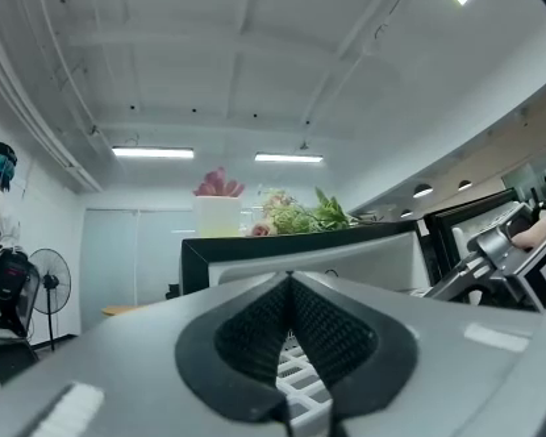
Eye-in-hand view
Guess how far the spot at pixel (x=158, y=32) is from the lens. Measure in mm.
1690
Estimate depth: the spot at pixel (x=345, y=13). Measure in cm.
163.2
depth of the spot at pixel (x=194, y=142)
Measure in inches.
148.7
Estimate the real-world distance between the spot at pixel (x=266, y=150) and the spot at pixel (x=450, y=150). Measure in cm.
366.2
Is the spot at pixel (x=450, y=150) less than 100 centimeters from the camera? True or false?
False
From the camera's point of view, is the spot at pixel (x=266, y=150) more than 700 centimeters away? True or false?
False
